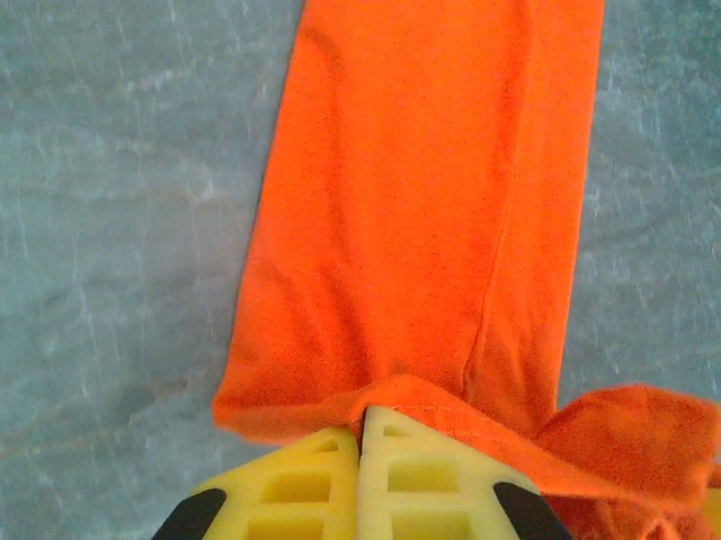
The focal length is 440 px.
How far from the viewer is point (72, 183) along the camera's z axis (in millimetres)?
173

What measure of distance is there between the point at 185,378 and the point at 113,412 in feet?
0.10

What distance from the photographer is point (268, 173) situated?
0.647ft

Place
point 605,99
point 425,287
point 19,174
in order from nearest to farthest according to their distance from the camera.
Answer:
point 19,174
point 425,287
point 605,99

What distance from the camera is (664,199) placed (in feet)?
0.93

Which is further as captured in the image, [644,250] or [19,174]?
[644,250]

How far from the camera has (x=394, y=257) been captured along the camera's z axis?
0.706ft

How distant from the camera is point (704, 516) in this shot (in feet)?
0.48

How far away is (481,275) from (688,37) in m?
0.24

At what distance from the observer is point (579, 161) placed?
0.845 feet

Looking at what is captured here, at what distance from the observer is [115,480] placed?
173 mm

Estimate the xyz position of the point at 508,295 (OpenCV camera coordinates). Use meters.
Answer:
(0.081, 0.013, 0.234)

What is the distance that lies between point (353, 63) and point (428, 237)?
9.1 centimetres

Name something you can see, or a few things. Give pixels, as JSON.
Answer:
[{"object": "hem", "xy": [339, 399]}]

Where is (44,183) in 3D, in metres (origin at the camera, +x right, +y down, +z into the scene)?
(-0.120, -0.034, 0.170)

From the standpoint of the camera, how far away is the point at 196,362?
0.18 meters

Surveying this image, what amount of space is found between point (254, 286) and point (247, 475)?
0.428ft

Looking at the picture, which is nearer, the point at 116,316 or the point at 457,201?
the point at 116,316
